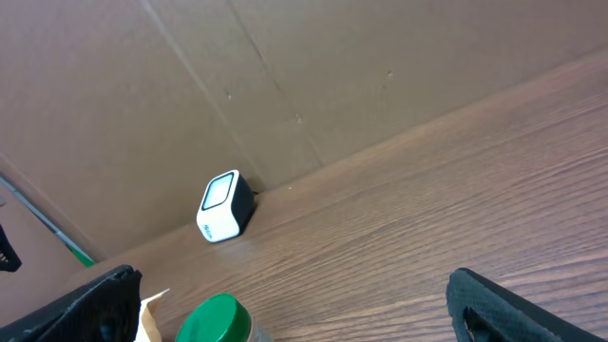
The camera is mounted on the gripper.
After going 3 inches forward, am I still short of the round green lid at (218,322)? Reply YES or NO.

YES

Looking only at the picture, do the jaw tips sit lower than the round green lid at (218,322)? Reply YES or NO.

NO.

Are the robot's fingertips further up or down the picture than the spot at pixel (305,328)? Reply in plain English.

In the picture, the robot's fingertips appear further up.

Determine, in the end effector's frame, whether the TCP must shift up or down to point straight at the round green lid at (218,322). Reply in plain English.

In the tool frame, the vertical direction toward the round green lid at (218,322) is down.

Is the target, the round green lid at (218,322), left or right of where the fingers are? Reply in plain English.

With the gripper as reference, the round green lid at (218,322) sits to the left.

